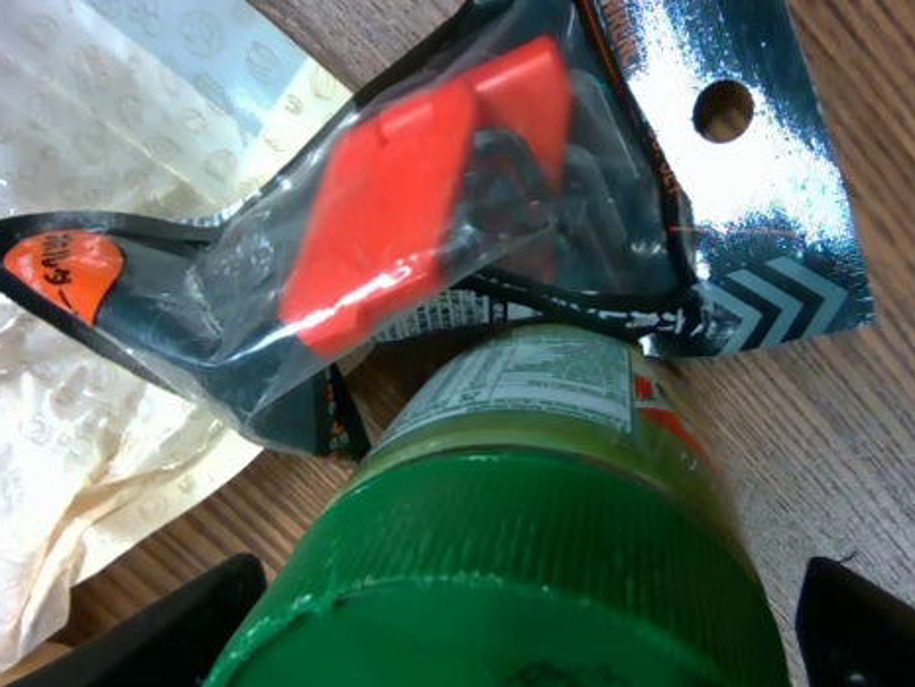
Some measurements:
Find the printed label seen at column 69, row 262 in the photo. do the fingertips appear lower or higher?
lower
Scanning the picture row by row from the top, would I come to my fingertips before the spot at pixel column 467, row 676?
yes
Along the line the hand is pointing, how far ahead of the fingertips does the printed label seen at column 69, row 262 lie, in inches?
1.0 inches
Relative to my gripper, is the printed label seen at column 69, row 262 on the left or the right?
left
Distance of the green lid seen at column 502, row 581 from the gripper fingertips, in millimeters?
41 millimeters
